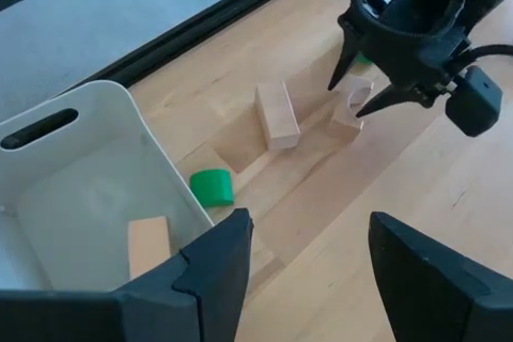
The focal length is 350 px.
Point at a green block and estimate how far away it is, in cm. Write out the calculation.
Position in the image: (211, 181)
Edge pixels: (208, 170), (214, 206)
Span in pixels = √((214 − 208)² + (206 − 170)²) = 36 px
Real span ≈ 3.3 cm
Distance from the camera = focal length × real span / span in pixels = 350 × 3.3 / 36 = 32.1 cm
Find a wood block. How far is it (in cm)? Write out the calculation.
Position in the image: (273, 100)
Edge pixels: (268, 84), (286, 148)
Span in pixels = √((286 − 268)² + (148 − 84)²) = 66 px
Real span ≈ 6.6 cm
Distance from the camera = focal length × real span / span in pixels = 350 × 6.6 / 66 = 35.0 cm
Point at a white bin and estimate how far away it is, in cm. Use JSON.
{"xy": [37, 202], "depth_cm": 30.0}
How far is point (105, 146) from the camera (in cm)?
32.2
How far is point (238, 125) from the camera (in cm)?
35.8
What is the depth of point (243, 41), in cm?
40.2
